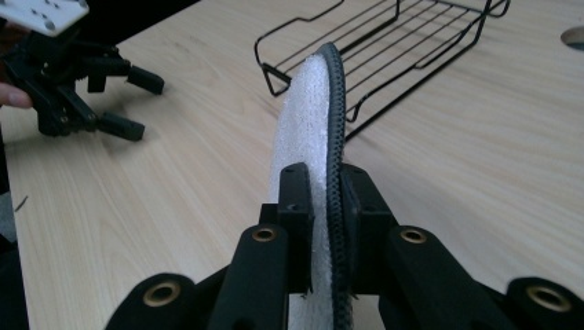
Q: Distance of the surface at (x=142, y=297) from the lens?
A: The depth is 5.4 centimeters.
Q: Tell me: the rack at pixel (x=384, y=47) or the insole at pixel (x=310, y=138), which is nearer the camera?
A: The insole sits closer.
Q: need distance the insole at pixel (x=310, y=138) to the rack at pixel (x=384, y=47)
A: My estimate is 27.6 centimeters.
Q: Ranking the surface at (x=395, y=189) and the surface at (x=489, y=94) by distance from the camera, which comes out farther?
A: That would be the surface at (x=489, y=94).
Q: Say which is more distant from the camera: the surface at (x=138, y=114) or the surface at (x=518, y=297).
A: It would be the surface at (x=138, y=114).
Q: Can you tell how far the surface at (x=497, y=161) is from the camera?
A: The camera is 22.1 centimeters from the surface at (x=497, y=161).
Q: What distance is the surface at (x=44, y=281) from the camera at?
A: Roughly 23.8 centimeters from the viewpoint.
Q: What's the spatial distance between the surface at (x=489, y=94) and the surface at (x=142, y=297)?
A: Straight line: 30.5 centimeters.
